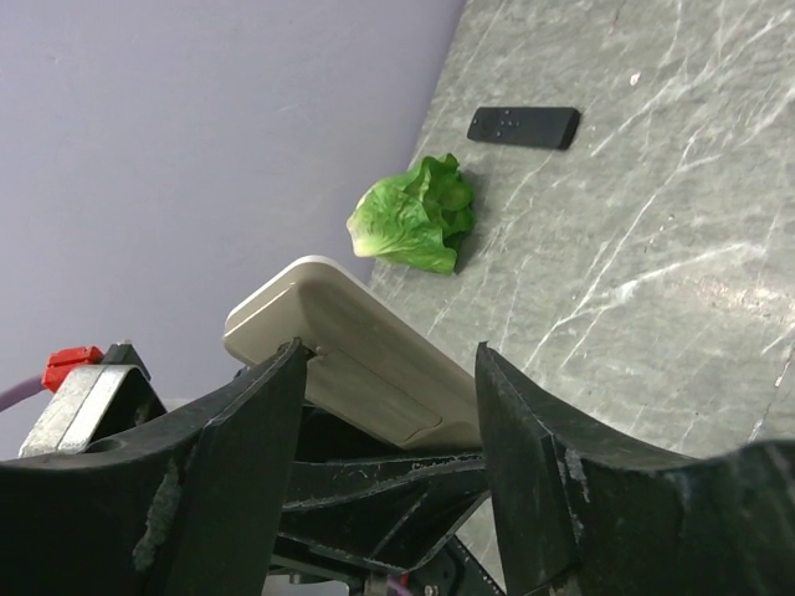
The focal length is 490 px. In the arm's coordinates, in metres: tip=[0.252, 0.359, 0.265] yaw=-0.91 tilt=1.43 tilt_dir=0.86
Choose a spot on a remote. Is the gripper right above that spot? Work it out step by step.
Remote: at (526, 127)
Going straight down, the gripper lands at: (765, 435)
Error right in the picture: about -0.116 m
Error up in the picture: about 0.314 m
Picture right, in the arm's axes = (cos(yaw), sin(yaw)) = (cos(-0.91), sin(-0.91)) = (0.614, -0.790)
Picture up, in the arm's axes = (-sin(yaw), cos(yaw)) = (0.790, 0.614)
Move = error right * picture right + error up * picture up = -0.116 * (0.614, -0.790) + 0.314 * (0.790, 0.614) = (0.177, 0.284) m
New position = tip + move = (0.252, 0.359) + (0.177, 0.284) = (0.429, 0.643) m
Length of the move = sqrt(0.177^2 + 0.284^2) = 0.335 m
Lined up (within 0.02 m)? 0.335 >= 0.02, so no
